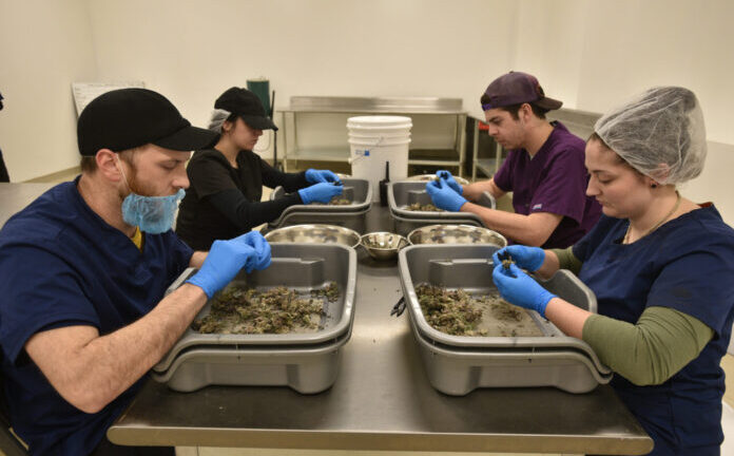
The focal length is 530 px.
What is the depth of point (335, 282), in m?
1.33
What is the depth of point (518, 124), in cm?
180.2
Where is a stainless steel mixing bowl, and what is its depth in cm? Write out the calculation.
Pixel: (456, 235)
Endpoints: (408, 233), (506, 240)
Apparent size = √((506 - 408)² + (240 - 233)²) = 98 px
Real size ≈ 29.6 cm
Distance = focal length × real size / apparent size = 530 × 29.6 / 98 = 160.1 cm
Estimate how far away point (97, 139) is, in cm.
104.9
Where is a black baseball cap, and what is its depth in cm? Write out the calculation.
Pixel: (136, 124)
Endpoints: (79, 119), (215, 133)
Apparent size = √((215 - 79)² + (133 - 119)²) = 137 px
Real size ≈ 27.5 cm
Distance = focal length × real size / apparent size = 530 × 27.5 / 137 = 106.4 cm
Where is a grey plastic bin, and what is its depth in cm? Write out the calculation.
Pixel: (496, 348)
Endpoints: (401, 274), (605, 382)
Apparent size = √((605 - 401)² + (382 - 274)²) = 231 px
Real size ≈ 42.0 cm
Distance = focal length × real size / apparent size = 530 × 42.0 / 231 = 96.4 cm
